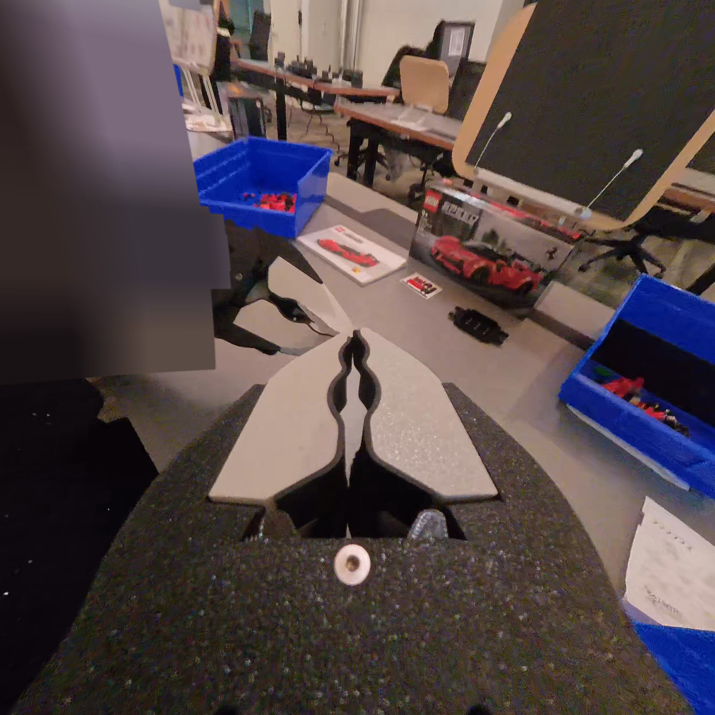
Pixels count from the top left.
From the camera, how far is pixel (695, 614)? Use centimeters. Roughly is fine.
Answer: 25 centimeters.
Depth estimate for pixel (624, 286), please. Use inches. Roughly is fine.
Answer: 87 inches.
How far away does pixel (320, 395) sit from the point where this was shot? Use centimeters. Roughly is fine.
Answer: 9 centimeters.
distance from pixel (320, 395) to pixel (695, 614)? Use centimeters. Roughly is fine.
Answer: 38 centimeters.
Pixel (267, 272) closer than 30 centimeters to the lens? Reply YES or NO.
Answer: YES.
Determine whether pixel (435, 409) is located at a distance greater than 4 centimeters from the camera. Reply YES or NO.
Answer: YES.
